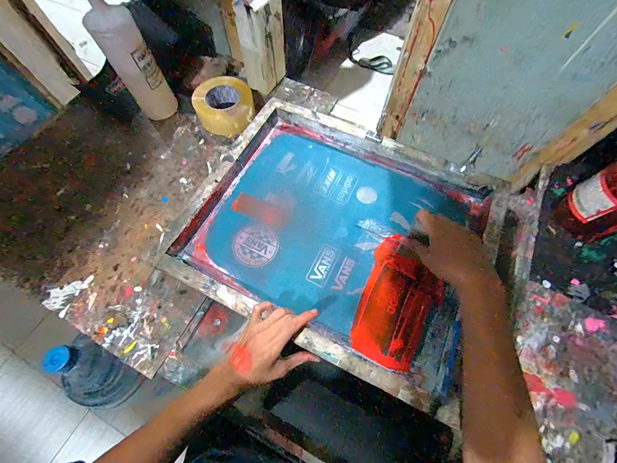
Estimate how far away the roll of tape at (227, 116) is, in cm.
62.7
